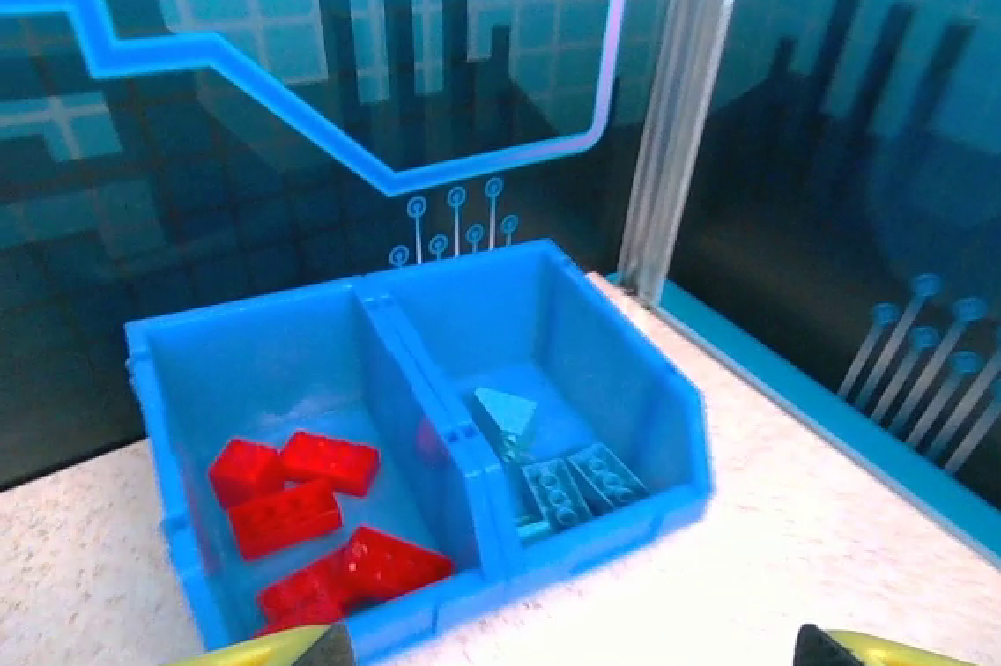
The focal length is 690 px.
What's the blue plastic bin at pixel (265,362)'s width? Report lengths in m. 0.307 m
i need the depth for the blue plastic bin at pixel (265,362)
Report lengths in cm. 47.7 cm
